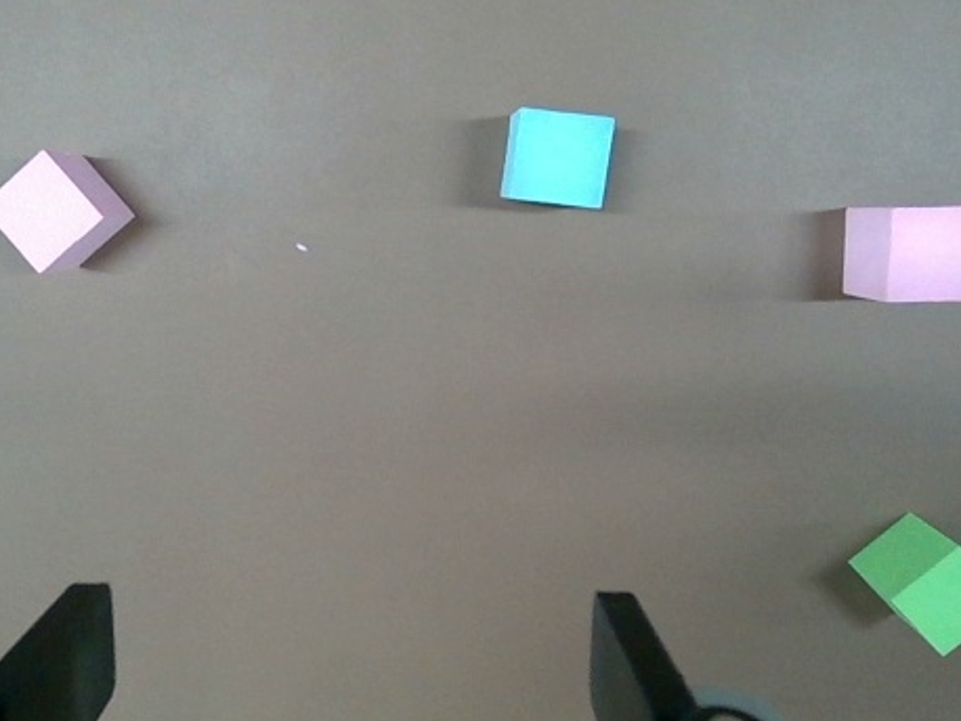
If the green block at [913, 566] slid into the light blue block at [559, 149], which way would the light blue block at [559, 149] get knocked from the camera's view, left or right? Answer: left
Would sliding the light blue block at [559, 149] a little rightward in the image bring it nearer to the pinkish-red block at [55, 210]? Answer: no
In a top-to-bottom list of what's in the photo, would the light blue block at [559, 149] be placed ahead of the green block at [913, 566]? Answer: yes
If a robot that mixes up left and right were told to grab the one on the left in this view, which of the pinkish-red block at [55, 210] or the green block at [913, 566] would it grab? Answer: the green block
